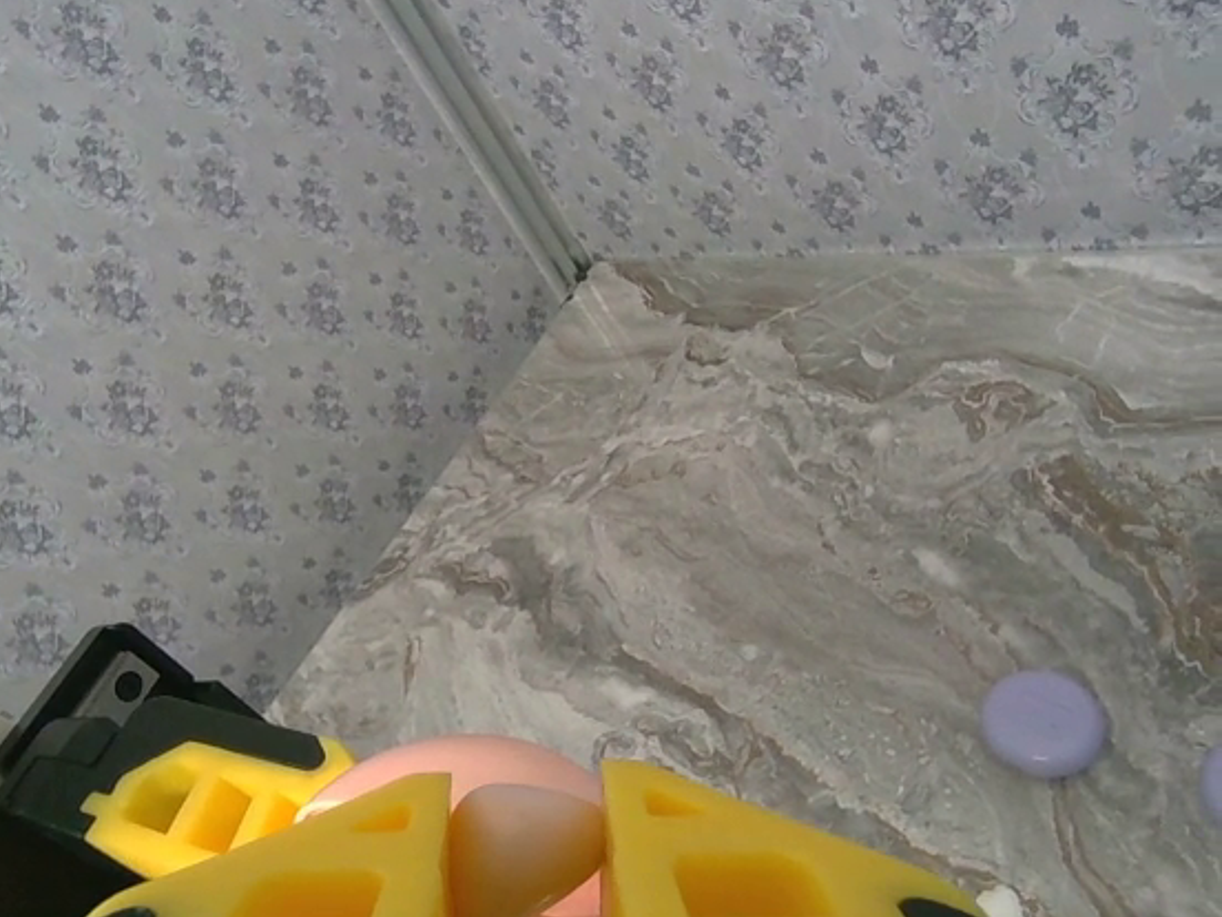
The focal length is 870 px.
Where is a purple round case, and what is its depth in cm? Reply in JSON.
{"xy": [1043, 723], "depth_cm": 38.7}
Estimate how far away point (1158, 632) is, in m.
0.403
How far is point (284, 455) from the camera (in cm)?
76.0
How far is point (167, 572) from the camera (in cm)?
70.5
